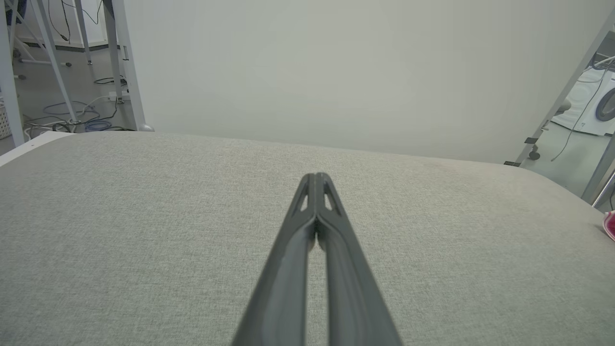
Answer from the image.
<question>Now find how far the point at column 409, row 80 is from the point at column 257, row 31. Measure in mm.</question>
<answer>410 millimeters.</answer>
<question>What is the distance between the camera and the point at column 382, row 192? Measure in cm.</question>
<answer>35.3 centimeters.</answer>
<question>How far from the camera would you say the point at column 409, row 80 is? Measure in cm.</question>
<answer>62.6 centimeters.</answer>
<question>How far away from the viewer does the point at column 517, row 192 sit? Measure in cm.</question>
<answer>43.6 centimeters.</answer>
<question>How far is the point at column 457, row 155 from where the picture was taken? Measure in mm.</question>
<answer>756 millimeters.</answer>
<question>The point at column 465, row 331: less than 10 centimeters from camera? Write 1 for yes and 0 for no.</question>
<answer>0</answer>
